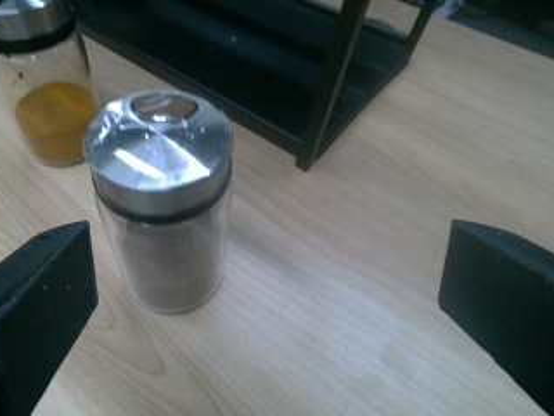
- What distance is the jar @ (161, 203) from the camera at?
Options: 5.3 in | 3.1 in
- 5.3 in
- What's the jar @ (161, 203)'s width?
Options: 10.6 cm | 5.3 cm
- 5.3 cm
